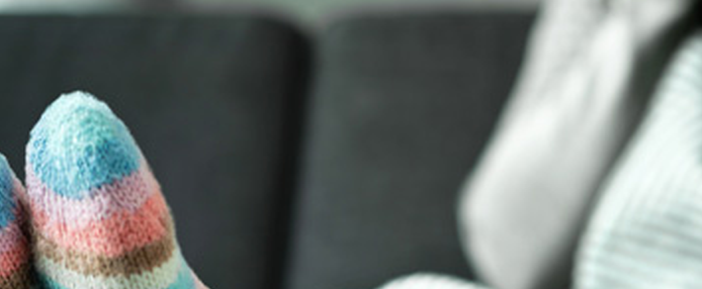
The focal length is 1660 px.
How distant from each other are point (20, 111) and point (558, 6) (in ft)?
1.72

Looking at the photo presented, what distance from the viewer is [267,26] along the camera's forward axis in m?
1.69

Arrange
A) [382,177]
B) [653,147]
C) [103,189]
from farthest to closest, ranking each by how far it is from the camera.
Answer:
[382,177], [653,147], [103,189]

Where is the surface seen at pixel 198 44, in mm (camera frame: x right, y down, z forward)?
(-153, -100, 1682)

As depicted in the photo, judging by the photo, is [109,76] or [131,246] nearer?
[131,246]

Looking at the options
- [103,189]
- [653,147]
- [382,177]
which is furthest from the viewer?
[382,177]

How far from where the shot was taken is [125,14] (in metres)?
1.72

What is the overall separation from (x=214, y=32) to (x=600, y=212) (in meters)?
0.51

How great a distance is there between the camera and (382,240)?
1.55m

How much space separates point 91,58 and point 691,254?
677 mm

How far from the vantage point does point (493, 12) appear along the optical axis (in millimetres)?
1657

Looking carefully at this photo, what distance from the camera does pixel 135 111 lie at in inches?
64.5

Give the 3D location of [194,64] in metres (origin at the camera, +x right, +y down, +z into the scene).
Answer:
(-0.16, -0.08, 1.67)

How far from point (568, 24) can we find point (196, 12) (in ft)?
1.35

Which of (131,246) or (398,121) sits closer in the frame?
(131,246)

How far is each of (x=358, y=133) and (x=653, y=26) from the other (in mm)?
334

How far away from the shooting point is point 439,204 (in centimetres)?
157

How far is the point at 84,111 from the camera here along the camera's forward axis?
61cm

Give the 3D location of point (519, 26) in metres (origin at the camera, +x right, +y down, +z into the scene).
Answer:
(0.17, -0.12, 1.64)

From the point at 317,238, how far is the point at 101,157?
3.26 feet

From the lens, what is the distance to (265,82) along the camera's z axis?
167 centimetres

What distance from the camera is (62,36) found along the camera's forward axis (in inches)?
66.9
